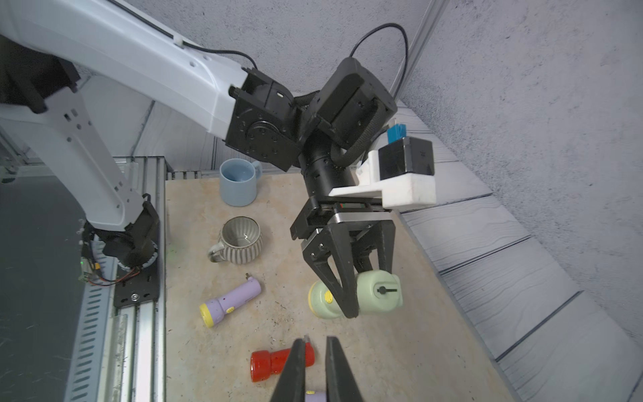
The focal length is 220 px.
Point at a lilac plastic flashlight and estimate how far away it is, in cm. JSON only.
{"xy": [219, 306], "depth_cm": 43.9}
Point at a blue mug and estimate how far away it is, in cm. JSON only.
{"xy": [239, 172], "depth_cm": 62.0}
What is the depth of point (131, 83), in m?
0.211
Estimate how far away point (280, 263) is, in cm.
56.1
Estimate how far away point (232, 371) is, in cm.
41.7
